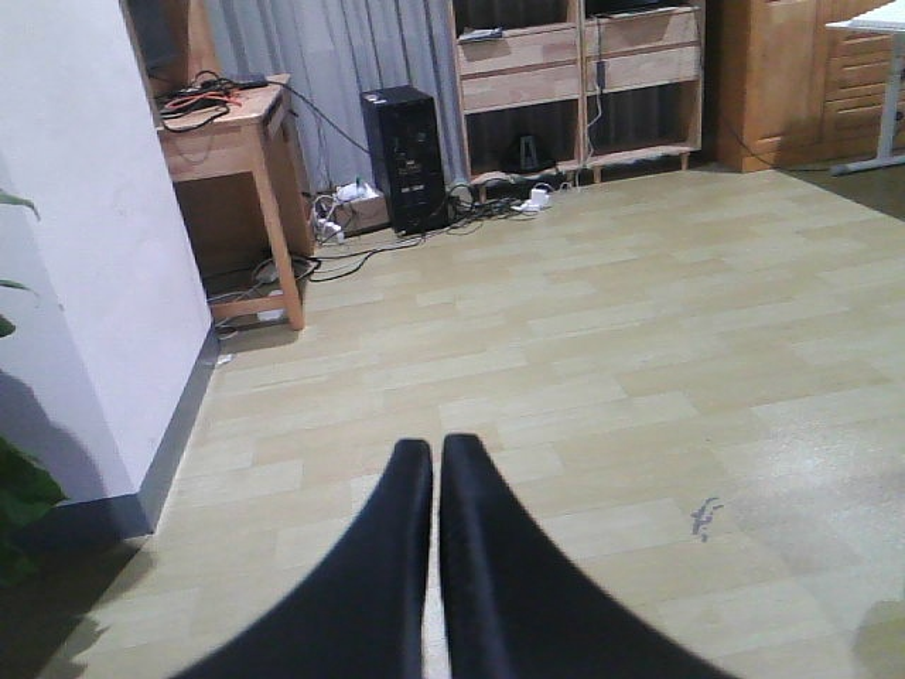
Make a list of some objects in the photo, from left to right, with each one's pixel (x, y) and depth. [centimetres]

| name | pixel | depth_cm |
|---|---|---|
| wooden desk | [256, 137] | 215.3 |
| white power strip | [328, 229] | 325.0 |
| gray curtain | [333, 51] | 355.1 |
| black computer tower | [400, 123] | 299.5 |
| wooden cabinet | [528, 79] | 329.2 |
| white power strip | [539, 200] | 331.7 |
| wooden shelf unit | [596, 92] | 335.0 |
| wooden cabinet | [644, 79] | 334.2 |
| wooden cabinet | [789, 88] | 327.9 |

